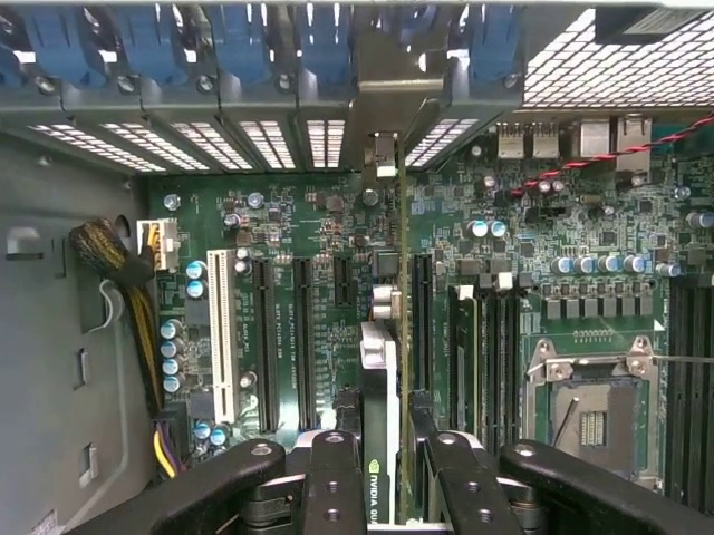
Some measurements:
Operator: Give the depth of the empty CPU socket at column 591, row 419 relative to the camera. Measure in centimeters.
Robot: 24.1
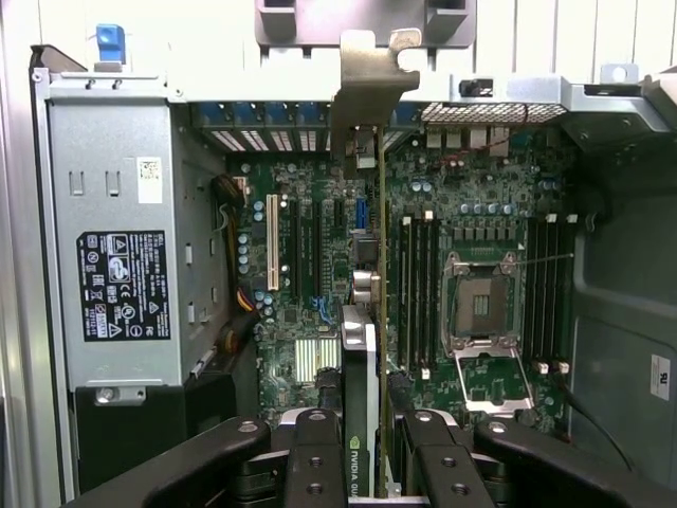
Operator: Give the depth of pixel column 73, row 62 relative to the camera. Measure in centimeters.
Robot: 24.6
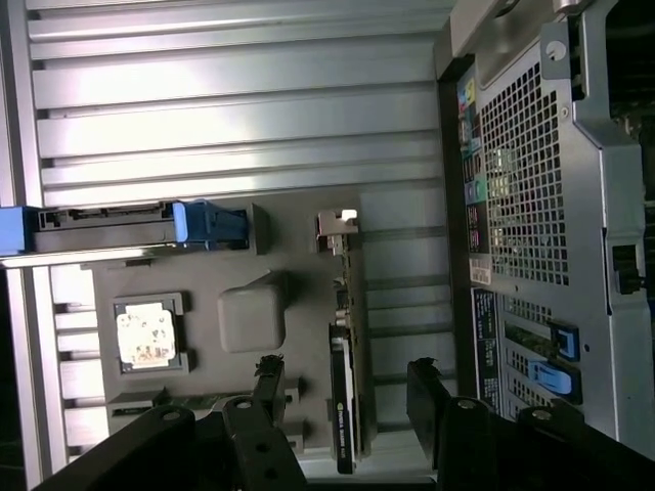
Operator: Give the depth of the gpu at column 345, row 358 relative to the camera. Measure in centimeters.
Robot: 25.0
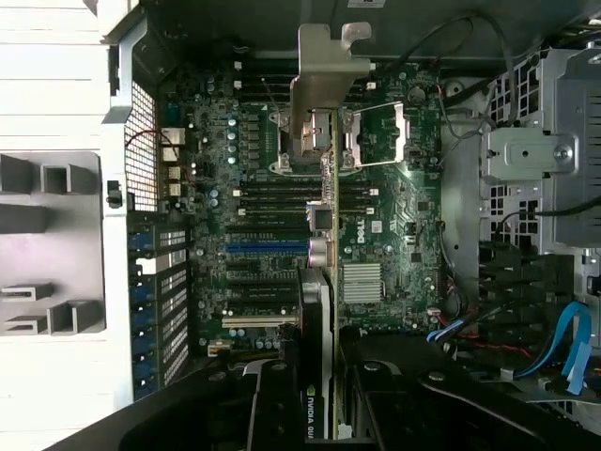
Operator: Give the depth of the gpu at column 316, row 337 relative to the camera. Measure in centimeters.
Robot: 13.8
